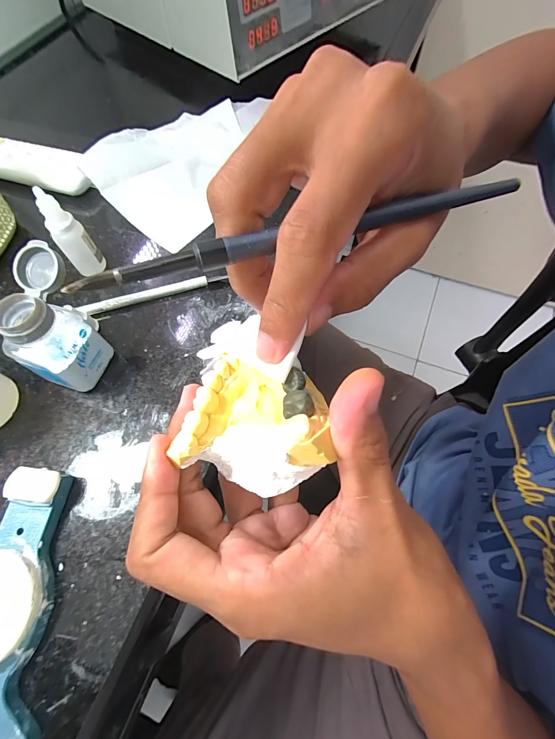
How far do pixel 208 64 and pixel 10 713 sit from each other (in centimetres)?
61.5

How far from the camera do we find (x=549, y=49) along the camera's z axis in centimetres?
23.6

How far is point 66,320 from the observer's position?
0.702 ft

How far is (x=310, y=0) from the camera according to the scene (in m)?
0.412

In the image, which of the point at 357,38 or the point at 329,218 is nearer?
the point at 329,218

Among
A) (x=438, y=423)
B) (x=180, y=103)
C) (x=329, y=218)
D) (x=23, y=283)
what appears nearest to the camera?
(x=329, y=218)

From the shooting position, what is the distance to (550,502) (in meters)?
0.227

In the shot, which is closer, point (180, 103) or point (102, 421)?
point (102, 421)

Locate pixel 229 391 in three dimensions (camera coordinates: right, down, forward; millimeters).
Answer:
(-22, 10, 140)

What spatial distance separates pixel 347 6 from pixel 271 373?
0.592 meters

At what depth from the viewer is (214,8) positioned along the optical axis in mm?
356

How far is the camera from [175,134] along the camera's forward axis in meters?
0.369

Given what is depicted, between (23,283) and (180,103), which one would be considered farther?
(180,103)

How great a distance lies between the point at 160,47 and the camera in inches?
17.74

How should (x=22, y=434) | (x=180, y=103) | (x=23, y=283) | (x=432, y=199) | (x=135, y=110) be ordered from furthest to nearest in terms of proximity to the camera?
1. (x=135, y=110)
2. (x=180, y=103)
3. (x=22, y=434)
4. (x=23, y=283)
5. (x=432, y=199)

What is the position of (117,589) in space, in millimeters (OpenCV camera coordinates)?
(-92, 127, 171)

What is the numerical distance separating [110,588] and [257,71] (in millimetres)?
556

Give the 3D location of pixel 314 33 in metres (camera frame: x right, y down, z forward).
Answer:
(0.047, -0.441, 0.436)

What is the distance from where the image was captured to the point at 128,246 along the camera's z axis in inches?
11.51

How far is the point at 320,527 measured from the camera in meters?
0.114

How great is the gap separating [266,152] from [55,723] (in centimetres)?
27.3

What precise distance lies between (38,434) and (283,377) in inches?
7.97

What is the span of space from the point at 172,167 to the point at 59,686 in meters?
0.412
